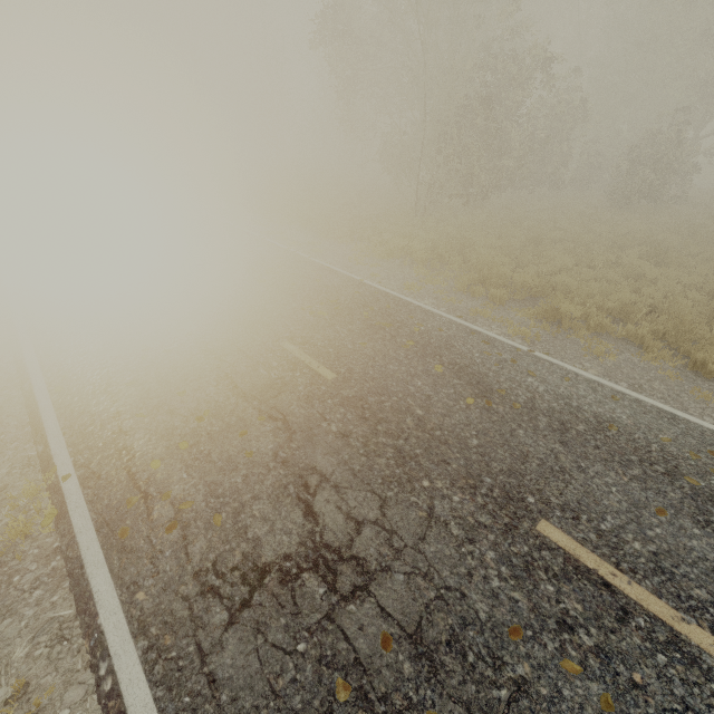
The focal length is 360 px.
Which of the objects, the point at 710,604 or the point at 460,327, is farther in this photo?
the point at 460,327

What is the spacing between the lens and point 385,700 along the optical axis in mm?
2723

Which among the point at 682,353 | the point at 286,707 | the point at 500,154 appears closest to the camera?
the point at 286,707

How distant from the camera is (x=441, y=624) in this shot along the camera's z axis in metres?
3.12

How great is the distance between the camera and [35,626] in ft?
10.6

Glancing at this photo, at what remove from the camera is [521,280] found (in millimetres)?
9195

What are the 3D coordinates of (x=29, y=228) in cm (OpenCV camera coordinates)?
(-1012, -398, 1103)

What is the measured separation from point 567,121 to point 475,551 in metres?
22.9

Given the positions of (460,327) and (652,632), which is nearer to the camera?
(652,632)

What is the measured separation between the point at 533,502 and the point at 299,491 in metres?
2.71

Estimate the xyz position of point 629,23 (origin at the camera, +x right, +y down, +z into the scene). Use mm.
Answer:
(16905, -20638, 22125)

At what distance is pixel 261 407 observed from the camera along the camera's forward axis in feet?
17.6

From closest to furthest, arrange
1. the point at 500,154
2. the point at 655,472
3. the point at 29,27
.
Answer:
the point at 655,472 → the point at 500,154 → the point at 29,27

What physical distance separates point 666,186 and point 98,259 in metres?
25.7

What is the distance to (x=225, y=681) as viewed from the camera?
9.27 ft

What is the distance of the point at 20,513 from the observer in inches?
153

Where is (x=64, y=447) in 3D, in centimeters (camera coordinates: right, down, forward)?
(-391, 121, 477)

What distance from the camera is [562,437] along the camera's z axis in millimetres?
4996

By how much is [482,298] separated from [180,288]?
7779 mm

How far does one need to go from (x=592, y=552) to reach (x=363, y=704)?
262 cm

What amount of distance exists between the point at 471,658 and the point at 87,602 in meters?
3.46

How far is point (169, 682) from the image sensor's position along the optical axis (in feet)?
9.27

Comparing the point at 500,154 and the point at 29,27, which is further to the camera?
the point at 29,27
